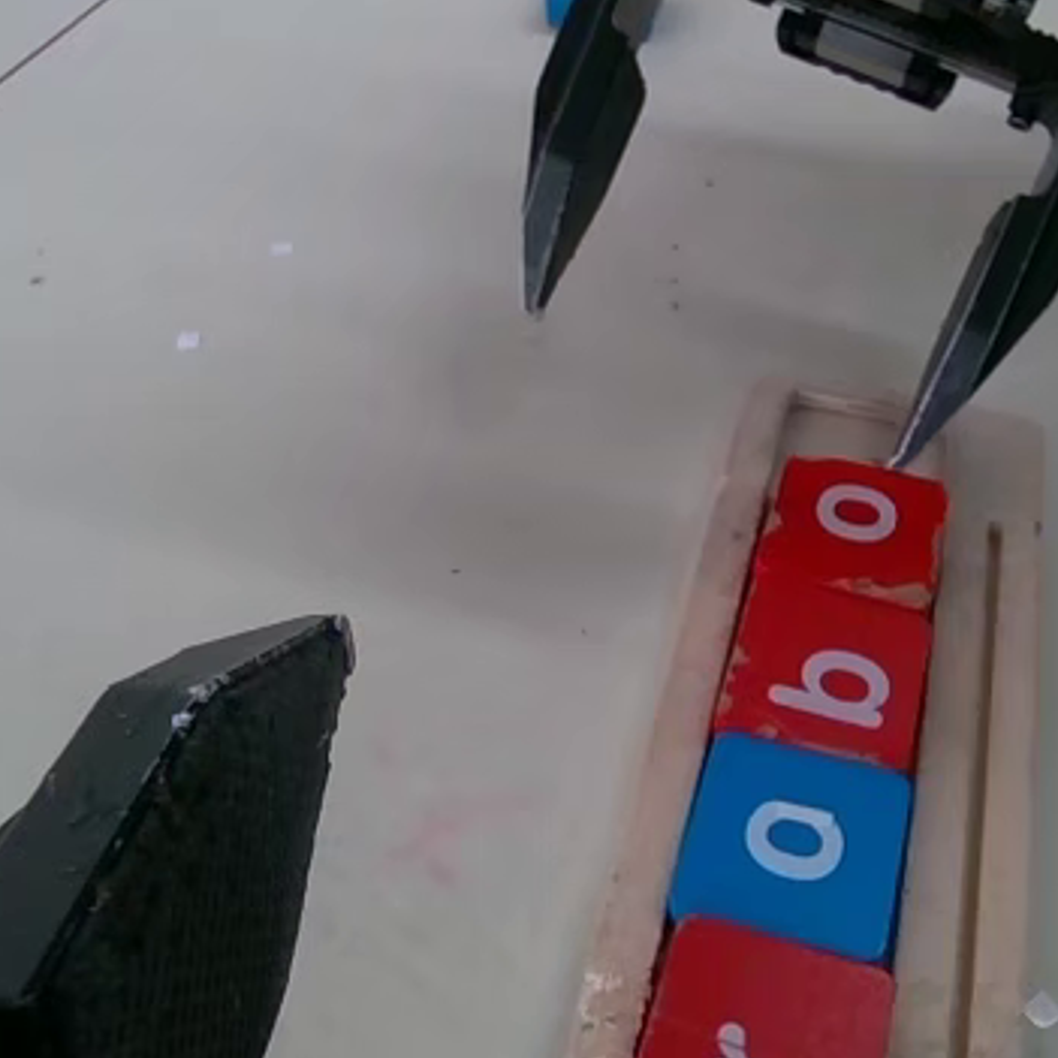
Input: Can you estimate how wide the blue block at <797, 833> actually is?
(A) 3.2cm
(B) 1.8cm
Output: A
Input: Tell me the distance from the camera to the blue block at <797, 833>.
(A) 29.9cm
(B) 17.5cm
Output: B
